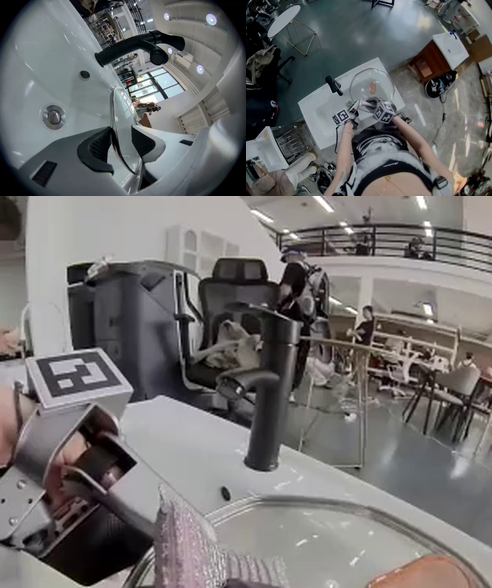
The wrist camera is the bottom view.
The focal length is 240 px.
The glittery purple scrubbing cloth at (169, 572) appears at a camera distance of 7 centimetres.
The vector from the glittery purple scrubbing cloth at (169, 572) to the spot at pixel (262, 239) has a length of 434 centimetres.
The range from the camera to the spot at pixel (393, 385) is 399 centimetres.
